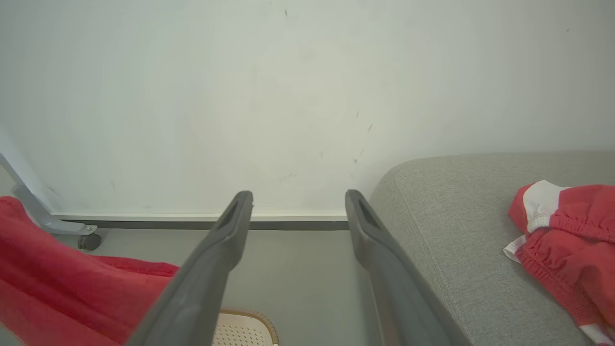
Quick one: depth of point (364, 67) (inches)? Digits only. 19.2
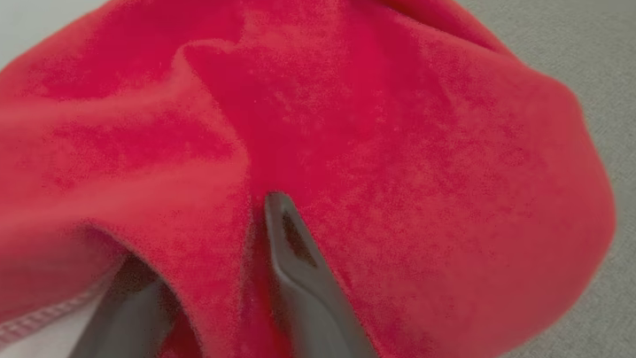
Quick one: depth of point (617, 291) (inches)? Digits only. 7.5
